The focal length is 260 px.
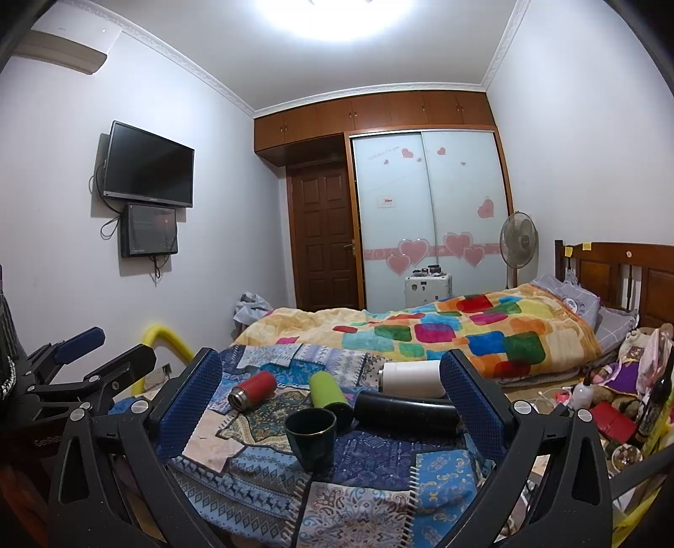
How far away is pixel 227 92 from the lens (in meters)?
1.906

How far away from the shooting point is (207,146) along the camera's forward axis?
178.3 cm

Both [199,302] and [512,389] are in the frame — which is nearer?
[512,389]

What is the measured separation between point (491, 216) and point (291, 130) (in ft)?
7.219

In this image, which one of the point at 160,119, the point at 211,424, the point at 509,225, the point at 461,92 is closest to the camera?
the point at 211,424

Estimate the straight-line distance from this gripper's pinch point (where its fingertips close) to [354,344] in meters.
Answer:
0.770

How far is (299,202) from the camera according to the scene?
3.174 m

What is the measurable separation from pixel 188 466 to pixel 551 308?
1369mm

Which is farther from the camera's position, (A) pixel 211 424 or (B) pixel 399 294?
(B) pixel 399 294

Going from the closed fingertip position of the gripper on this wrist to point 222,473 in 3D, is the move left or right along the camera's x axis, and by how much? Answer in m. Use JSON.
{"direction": "left", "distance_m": 0.166}

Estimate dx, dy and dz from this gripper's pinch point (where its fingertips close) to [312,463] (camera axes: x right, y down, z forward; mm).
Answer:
(-24, 221, 172)

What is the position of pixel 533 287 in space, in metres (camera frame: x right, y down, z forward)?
(1.135, 0.044, 1.121)

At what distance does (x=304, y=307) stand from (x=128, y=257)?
7.762 feet

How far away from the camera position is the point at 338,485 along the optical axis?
272 mm

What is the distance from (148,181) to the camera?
1165 millimetres

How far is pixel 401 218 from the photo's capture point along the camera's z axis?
231.2 centimetres

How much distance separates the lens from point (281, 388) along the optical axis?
60.7 cm

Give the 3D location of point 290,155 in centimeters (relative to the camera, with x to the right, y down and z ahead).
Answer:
(-46.5, -146.8, 281.8)

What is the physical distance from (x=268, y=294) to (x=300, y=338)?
192.4 centimetres

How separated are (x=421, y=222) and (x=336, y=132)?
4.024 ft

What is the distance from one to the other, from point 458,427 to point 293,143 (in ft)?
9.174

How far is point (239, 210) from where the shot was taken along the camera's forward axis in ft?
7.512

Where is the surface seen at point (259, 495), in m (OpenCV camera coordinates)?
(-0.100, 0.307, 0.267)

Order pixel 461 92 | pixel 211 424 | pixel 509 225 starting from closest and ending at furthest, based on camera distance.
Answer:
1. pixel 211 424
2. pixel 509 225
3. pixel 461 92

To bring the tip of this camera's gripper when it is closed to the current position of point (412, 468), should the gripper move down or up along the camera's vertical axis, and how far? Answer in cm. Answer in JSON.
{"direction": "down", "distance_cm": 23.8}

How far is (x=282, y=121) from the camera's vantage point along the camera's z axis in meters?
2.446

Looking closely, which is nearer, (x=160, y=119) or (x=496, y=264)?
(x=160, y=119)
